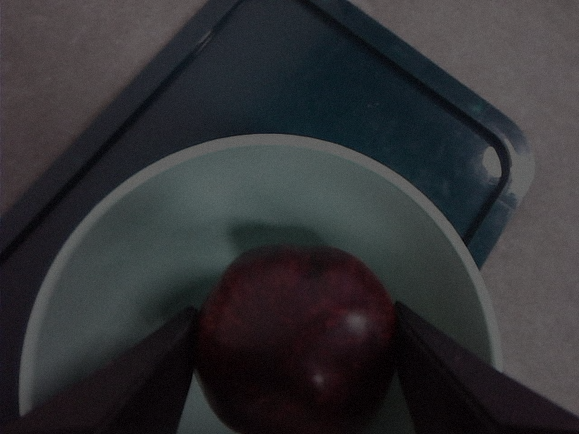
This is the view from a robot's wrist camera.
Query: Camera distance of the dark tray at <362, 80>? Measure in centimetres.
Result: 18.8
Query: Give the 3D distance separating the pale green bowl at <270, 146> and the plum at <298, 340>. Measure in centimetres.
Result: 5.4
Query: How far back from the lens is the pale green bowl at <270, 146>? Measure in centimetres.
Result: 11.7
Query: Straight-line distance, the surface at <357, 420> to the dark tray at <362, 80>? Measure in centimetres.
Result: 14.3
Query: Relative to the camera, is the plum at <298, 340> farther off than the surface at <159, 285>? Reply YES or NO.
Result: NO
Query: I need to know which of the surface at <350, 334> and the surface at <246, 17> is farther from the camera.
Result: surface at <246, 17>
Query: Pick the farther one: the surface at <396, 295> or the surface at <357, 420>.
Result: surface at <396, 295>
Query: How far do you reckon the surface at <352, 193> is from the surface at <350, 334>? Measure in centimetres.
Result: 5.0
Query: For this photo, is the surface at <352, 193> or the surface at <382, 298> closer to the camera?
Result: surface at <382, 298>
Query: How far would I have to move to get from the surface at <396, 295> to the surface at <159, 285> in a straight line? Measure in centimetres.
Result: 8.4
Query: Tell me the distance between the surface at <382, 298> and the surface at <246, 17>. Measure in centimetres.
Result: 14.6
